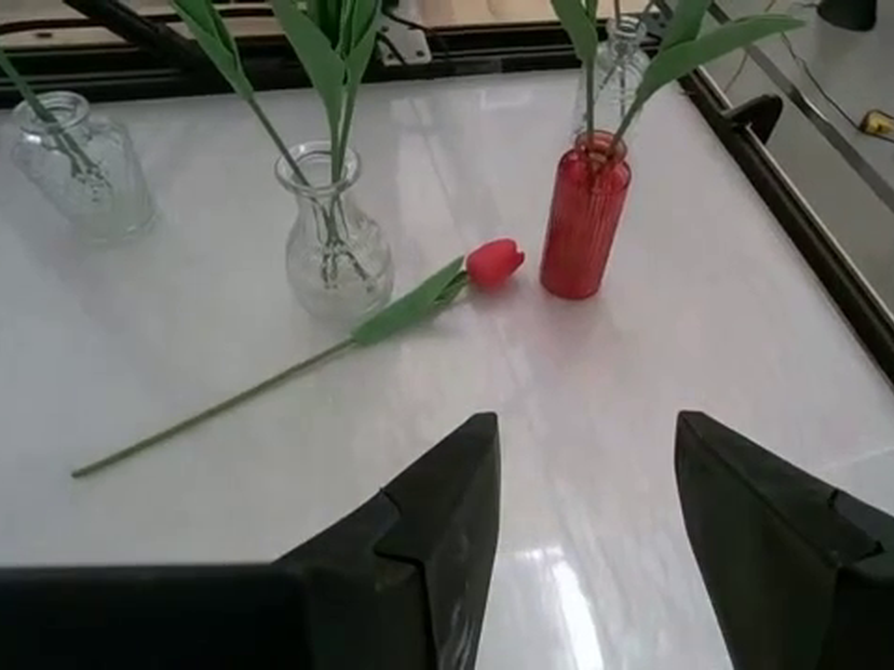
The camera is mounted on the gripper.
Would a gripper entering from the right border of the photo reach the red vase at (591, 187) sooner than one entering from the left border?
Yes
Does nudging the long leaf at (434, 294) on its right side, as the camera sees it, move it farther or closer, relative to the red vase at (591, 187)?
Farther
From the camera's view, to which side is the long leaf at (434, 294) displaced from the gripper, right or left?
Left
